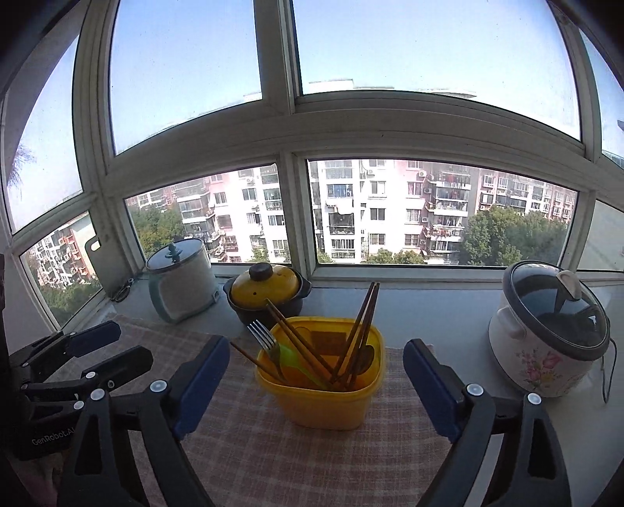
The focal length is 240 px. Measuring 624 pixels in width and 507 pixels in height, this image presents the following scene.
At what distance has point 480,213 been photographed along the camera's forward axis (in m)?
0.493

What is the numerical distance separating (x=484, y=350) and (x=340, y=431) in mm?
319

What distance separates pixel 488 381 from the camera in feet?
1.016

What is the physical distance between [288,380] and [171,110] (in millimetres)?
684

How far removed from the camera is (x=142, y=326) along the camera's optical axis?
51.7 cm

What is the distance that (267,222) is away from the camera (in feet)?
2.024

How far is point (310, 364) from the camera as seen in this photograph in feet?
0.995

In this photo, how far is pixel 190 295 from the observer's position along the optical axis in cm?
52.5

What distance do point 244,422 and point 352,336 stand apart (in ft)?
0.732

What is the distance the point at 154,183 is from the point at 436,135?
73.6 centimetres

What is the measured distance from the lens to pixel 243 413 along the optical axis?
12.95 inches

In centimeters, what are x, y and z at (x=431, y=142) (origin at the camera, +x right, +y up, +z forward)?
(22.9, 25.3, 38.0)

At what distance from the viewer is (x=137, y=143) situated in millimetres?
498

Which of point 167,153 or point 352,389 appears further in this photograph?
point 167,153

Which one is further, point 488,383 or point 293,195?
point 293,195

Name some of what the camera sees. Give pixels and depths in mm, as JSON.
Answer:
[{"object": "counter", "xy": [448, 316], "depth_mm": 472}, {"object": "yellow container", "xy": [323, 401], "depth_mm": 220}, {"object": "fork", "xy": [263, 337], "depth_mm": 279}]

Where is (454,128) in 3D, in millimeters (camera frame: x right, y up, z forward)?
(275, 280, 349)

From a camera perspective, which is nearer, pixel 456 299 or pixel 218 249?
pixel 456 299
